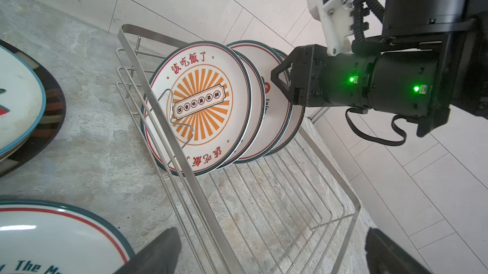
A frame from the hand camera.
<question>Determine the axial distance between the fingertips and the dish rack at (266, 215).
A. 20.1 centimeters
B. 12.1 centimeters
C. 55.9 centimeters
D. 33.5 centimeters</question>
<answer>A.</answer>
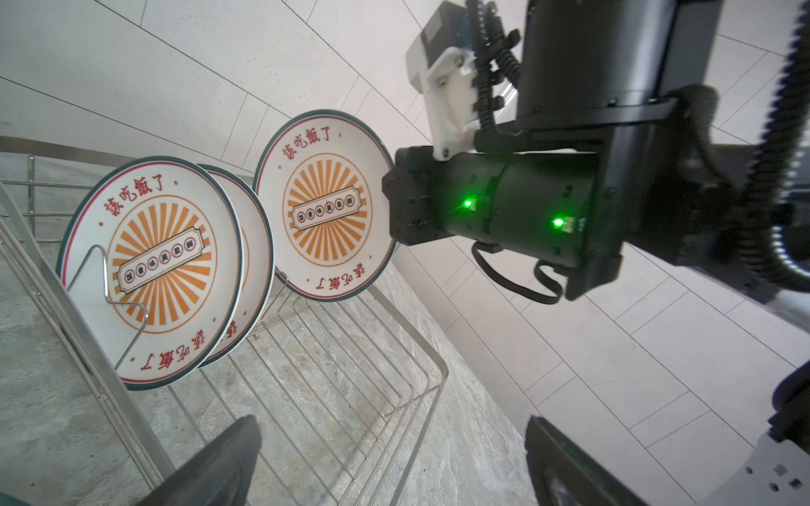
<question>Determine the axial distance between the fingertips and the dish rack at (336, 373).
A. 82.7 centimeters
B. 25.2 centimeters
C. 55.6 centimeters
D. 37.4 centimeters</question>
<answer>B.</answer>
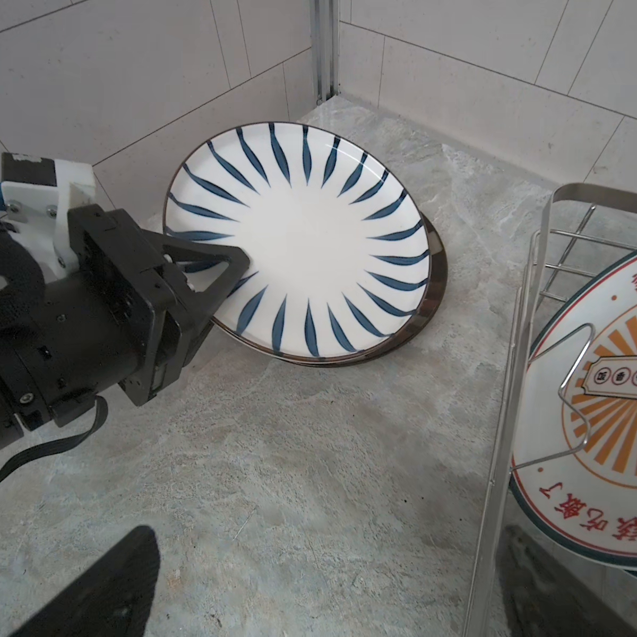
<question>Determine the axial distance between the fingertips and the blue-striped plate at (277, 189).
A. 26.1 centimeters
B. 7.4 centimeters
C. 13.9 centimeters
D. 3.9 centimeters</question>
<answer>A.</answer>
